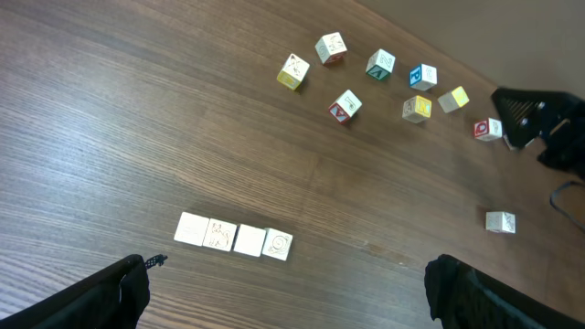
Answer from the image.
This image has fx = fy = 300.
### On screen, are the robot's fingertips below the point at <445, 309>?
No

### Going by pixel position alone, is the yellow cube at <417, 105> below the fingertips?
No

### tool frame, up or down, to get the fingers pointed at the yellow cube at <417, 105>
Down

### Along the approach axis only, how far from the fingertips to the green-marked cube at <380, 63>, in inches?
~15.6 in

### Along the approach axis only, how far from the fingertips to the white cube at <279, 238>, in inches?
~7.8 in

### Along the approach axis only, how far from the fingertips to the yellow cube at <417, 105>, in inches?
~14.8 in

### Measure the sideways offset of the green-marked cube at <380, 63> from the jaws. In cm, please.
Right: 13.0 cm

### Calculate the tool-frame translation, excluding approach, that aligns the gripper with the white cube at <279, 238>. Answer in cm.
Left: 1.6 cm and down: 15.4 cm

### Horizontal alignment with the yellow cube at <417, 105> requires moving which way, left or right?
Right

